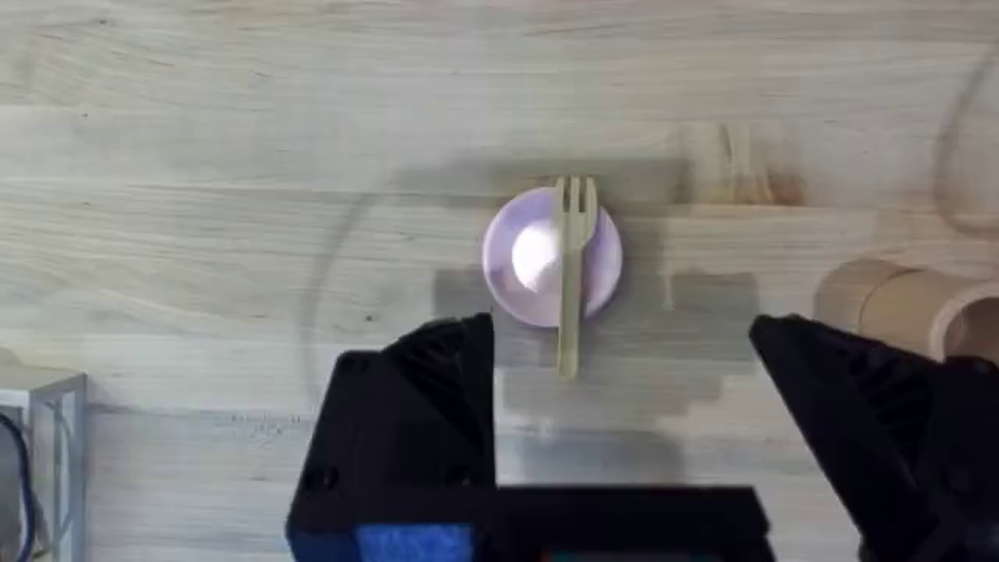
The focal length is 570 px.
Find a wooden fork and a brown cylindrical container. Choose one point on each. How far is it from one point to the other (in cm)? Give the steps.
Wooden fork: at (570, 275), depth ≈ 32.1 cm
Brown cylindrical container: at (910, 306), depth ≈ 29.3 cm
Gap across the image ≈ 17.3 cm
Depth gap = 32.1 - 29.3 = 2.8 cm
Straight-line distance = √(gap across the image² + depth gap²) = √(17.3² + 2.8²) = 17.5 cm
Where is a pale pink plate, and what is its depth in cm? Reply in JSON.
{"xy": [539, 258], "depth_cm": 33.1}
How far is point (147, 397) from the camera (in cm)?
35.7
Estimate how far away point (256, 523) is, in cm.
36.1
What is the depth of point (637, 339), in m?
0.337
